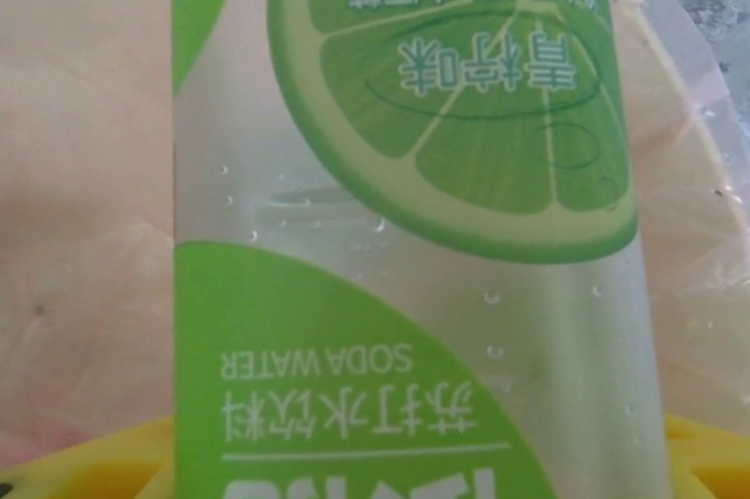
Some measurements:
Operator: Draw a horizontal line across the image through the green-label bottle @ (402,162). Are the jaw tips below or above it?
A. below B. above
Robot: A.
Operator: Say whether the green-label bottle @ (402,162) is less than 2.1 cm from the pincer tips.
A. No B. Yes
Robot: A.
